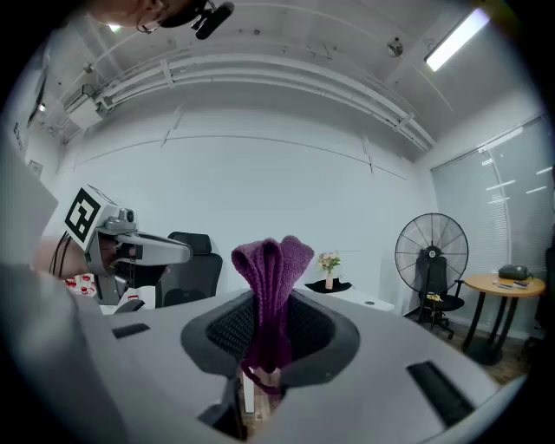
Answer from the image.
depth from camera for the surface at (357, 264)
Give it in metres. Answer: around 1.22 m
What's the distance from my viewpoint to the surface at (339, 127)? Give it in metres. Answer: around 1.51 m
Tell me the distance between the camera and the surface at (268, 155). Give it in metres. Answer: around 1.24 m
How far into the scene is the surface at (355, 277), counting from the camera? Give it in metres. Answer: around 1.20 m
